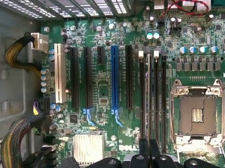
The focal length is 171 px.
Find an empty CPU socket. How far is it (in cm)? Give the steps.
Location: (197, 112)
Edge pixels: (197, 96), (197, 135)
Span in pixels = 135 − 96 = 39 px
Actual span ≈ 5.7 cm
Depth = focal length × actual span ÷ span in pixels = 171 × 5.7 ÷ 39 = 25.0 cm
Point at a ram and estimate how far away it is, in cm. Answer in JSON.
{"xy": [149, 95], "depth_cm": 24.4}
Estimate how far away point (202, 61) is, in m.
0.239
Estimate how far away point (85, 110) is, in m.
0.241
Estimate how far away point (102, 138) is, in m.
0.251
